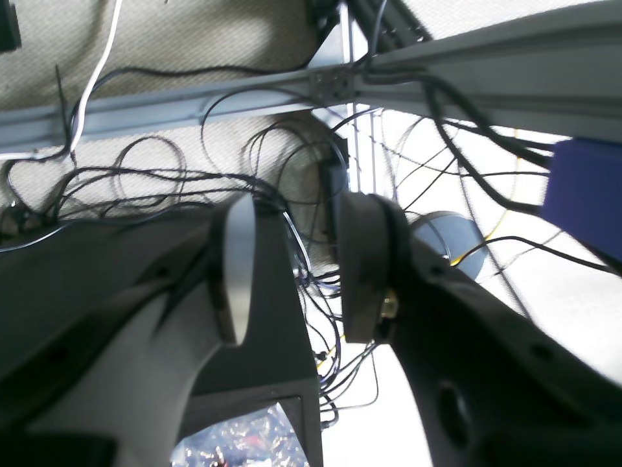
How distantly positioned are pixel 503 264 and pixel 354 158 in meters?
0.428

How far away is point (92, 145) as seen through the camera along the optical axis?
23.88 inches

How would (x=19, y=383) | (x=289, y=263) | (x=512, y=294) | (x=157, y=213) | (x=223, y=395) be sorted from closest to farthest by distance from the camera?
1. (x=19, y=383)
2. (x=223, y=395)
3. (x=289, y=263)
4. (x=157, y=213)
5. (x=512, y=294)

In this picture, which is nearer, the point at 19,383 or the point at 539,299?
the point at 19,383

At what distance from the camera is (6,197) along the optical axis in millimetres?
597

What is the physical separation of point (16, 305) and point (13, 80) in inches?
13.91

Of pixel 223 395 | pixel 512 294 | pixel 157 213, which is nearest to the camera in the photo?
pixel 223 395

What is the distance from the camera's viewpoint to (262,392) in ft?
0.843

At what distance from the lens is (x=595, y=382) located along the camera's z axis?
0.053 meters

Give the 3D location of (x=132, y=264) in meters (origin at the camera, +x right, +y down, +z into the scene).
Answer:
(-0.228, 0.040, 0.445)

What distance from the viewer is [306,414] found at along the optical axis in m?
0.269

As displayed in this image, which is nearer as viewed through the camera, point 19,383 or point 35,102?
point 19,383

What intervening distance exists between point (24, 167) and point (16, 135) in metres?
0.105

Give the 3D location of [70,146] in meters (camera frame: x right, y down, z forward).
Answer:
(-0.380, -0.137, 0.549)

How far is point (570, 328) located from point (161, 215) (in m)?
0.965

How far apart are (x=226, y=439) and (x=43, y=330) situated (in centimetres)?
21.0

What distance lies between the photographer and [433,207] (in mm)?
741

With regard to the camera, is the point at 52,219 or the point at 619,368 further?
the point at 619,368

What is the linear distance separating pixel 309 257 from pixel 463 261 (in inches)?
12.89

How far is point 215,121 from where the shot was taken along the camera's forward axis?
0.581 metres

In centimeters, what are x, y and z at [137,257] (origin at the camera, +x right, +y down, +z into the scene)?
(-22.9, 3.2, 46.0)

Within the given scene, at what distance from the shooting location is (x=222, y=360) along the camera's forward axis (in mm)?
277

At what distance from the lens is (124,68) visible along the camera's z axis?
534mm
